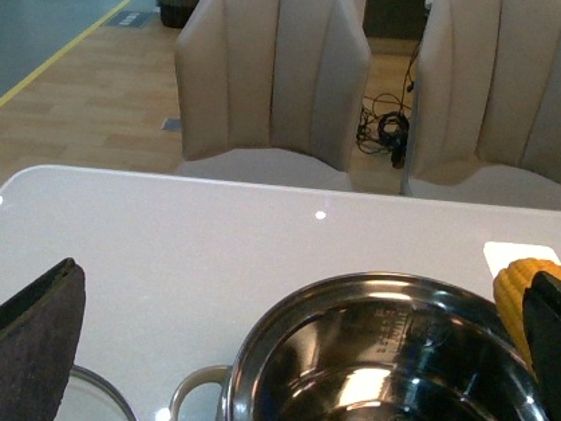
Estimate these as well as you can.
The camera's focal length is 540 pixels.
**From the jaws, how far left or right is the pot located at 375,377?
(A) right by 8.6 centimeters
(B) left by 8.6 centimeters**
A

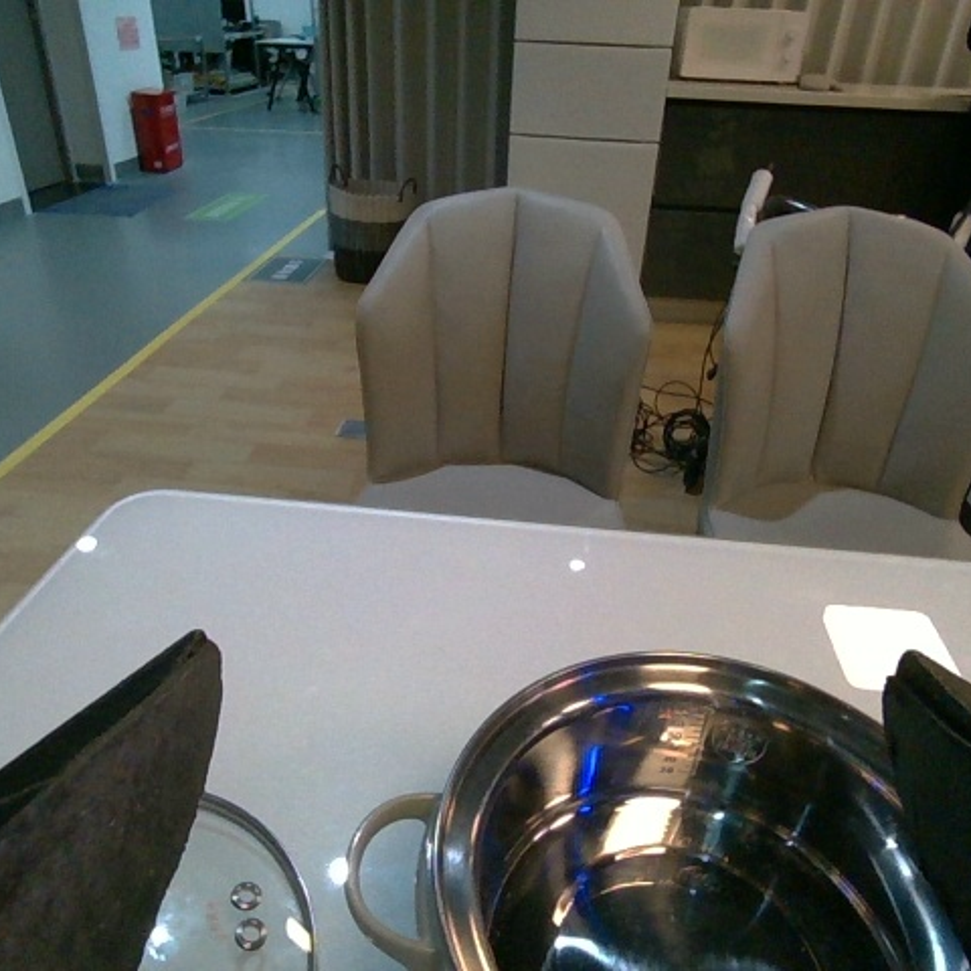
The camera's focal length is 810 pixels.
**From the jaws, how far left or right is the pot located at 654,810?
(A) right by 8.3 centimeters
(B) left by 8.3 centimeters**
A

